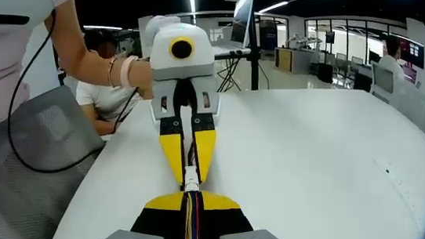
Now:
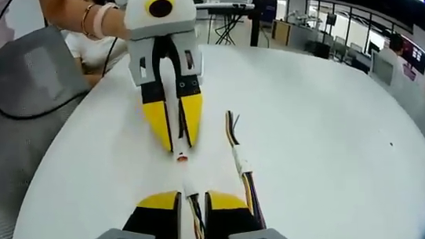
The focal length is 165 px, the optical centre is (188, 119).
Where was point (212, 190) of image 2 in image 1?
hidden
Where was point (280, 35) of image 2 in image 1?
[283, 62]
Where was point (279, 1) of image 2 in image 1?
[279, 27]
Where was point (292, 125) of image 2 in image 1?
[282, 177]
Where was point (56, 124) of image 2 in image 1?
[76, 177]
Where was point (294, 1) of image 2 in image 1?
[293, 24]
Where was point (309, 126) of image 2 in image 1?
[299, 175]
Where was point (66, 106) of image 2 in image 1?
[83, 161]
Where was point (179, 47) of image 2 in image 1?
moved
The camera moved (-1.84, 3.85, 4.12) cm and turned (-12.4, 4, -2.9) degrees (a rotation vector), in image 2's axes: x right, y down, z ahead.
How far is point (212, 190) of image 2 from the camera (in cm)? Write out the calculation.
Match in image 1: hidden, so can't triangulate
Depth by eye ≈ 13.4 cm
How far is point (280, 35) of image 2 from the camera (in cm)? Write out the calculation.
Match in image 1: (283, 62)
Lens distortion: too large to triangulate
Depth by eye ≈ 392.7 cm
